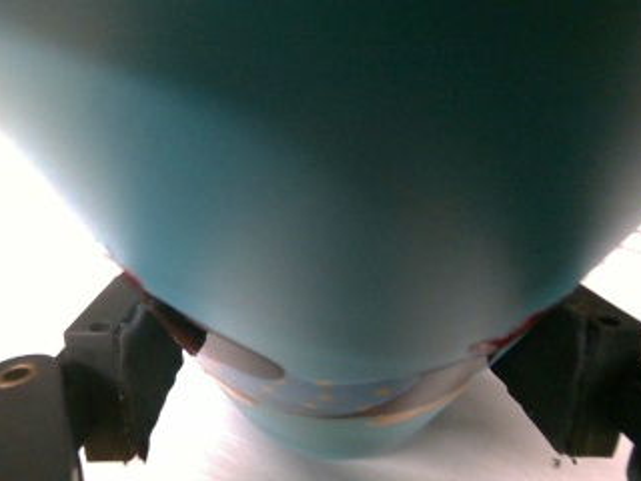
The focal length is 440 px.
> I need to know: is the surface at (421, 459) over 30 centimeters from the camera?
No
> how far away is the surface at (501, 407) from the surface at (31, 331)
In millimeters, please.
Approx. 146 millimeters
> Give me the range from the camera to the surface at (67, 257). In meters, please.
Approx. 0.153 meters
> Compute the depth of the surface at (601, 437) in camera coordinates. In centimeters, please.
Approx. 7.3 centimeters
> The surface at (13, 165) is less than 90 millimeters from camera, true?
No
